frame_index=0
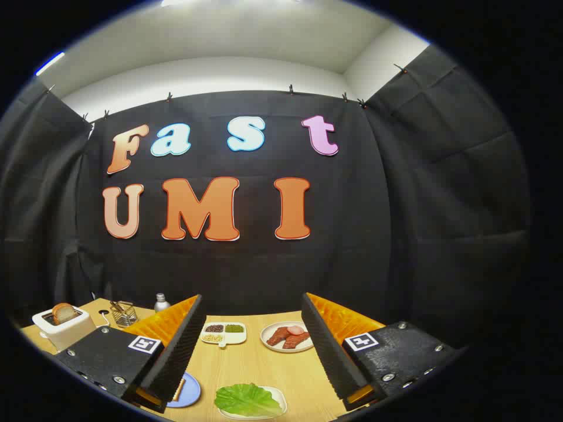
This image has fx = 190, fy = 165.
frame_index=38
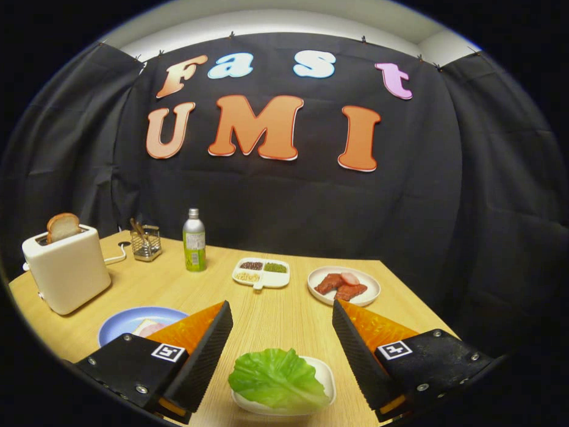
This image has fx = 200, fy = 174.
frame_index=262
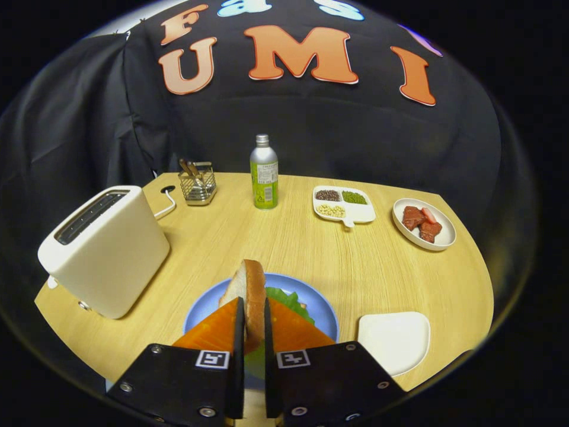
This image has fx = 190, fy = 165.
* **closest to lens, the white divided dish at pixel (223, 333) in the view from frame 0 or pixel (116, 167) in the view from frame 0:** the white divided dish at pixel (223, 333) in the view from frame 0
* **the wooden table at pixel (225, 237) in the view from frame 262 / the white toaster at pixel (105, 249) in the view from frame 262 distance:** 244 millimeters
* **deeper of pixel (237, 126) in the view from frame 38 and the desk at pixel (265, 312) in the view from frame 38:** pixel (237, 126) in the view from frame 38
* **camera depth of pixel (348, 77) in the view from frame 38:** 628 millimeters
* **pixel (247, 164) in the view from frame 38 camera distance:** 739 millimeters
